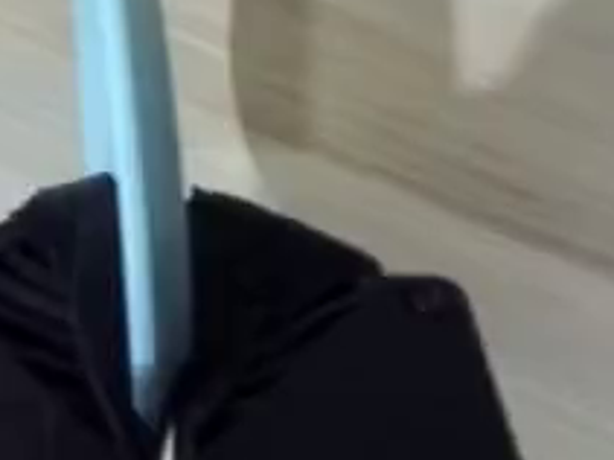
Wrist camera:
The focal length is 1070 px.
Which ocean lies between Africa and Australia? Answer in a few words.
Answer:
The Indian Ocean
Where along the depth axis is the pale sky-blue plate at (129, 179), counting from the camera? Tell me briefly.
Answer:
It's 6.1 inches away.
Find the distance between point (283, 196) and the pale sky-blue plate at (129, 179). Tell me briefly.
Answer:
7.2 inches
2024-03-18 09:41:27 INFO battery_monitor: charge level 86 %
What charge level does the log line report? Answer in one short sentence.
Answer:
The charge level is 86 %.
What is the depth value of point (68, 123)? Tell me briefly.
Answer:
Around 13.4 inches.
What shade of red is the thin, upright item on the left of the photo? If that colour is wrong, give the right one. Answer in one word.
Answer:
Blue
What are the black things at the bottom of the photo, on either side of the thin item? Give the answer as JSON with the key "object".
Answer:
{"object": "gripper fingers"}
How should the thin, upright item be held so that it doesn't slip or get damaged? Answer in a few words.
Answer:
Firmly but gently, by its edge
